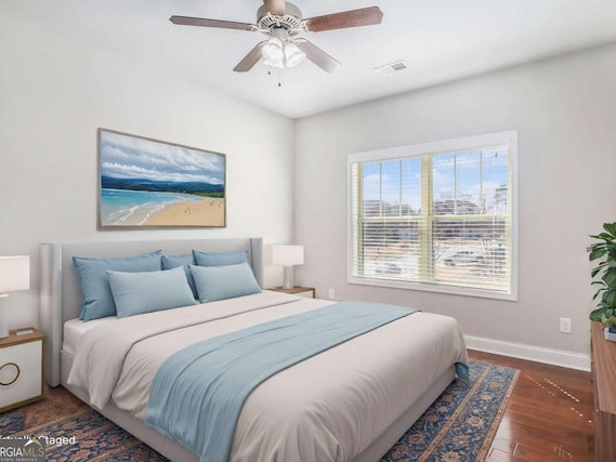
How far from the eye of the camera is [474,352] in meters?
3.61

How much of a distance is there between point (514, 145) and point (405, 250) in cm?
158

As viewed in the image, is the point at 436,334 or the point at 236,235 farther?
the point at 236,235

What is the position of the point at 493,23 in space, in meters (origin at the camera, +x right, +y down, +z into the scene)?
(1.42, -1.59, 2.71)

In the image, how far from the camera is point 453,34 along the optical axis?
287 cm

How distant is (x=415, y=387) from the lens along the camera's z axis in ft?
6.82

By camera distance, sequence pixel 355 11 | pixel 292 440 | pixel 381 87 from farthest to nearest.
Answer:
1. pixel 381 87
2. pixel 355 11
3. pixel 292 440

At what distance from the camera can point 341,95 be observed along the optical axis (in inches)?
168

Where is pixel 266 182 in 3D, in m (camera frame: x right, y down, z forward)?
(-0.54, -0.65, 4.84)

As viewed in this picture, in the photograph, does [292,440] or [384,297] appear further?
[384,297]

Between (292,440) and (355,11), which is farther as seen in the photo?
(355,11)

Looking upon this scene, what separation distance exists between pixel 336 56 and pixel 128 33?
1738mm

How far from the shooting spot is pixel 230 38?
9.85 feet

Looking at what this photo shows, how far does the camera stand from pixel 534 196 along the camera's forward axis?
3.34 m

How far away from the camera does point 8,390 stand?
8.23 ft

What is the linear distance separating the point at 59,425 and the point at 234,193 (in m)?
2.76

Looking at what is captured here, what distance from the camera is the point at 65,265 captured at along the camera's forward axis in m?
2.96

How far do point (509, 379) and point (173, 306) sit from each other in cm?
285

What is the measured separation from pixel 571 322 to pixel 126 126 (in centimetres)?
445

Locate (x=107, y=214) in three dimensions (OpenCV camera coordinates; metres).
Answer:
(-1.79, -0.15, 3.32)

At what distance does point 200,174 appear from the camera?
4.04 m

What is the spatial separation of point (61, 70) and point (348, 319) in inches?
120

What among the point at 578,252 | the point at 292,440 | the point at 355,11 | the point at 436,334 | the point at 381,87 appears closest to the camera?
the point at 292,440
